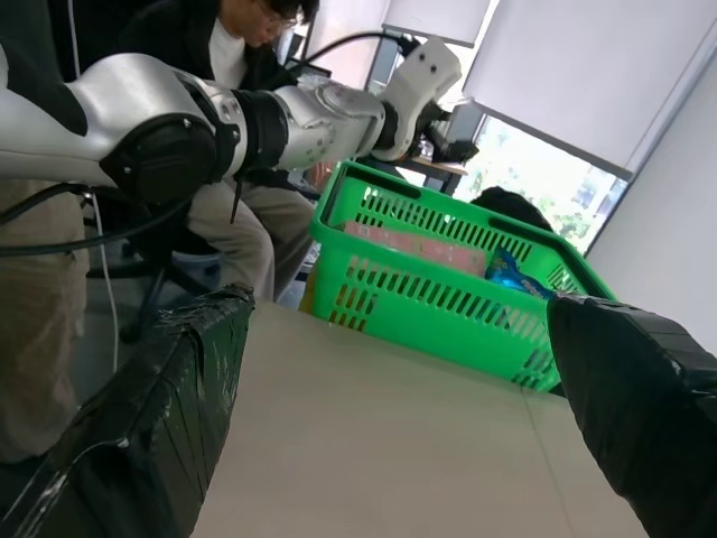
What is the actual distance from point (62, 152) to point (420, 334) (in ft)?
1.168

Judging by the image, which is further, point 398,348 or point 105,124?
point 398,348

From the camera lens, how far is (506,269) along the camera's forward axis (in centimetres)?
62.4

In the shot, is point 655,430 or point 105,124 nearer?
point 655,430

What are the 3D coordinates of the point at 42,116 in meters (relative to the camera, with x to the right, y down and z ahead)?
(-0.156, -0.077, 0.219)

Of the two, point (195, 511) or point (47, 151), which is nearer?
point (195, 511)

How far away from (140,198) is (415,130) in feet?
0.880

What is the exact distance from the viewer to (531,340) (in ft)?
1.505

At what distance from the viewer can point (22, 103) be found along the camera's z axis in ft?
0.692

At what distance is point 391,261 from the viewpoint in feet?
1.401

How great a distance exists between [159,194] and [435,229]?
50.2 cm

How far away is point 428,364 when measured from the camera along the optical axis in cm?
45.8

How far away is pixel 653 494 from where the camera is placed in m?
0.068

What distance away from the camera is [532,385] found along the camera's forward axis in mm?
481

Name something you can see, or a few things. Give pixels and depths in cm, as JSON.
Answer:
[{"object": "green basket", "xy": [448, 294], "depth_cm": 44.7}]

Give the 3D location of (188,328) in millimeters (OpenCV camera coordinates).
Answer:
(-27, 10, 73)

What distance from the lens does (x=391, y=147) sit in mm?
430

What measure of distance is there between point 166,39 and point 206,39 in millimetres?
82
